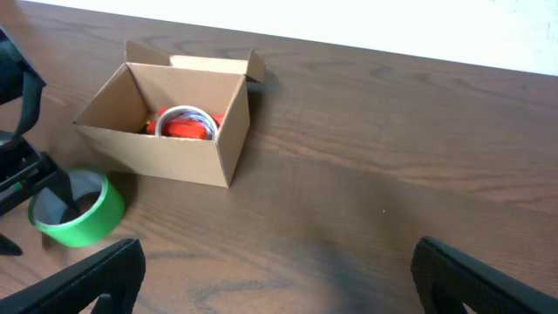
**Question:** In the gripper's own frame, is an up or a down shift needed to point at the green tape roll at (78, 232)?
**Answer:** down

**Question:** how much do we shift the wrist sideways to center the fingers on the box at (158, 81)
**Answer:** 19.1 cm left

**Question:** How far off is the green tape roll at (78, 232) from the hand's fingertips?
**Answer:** about 33.3 cm

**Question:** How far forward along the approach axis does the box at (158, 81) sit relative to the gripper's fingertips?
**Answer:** about 38.3 cm

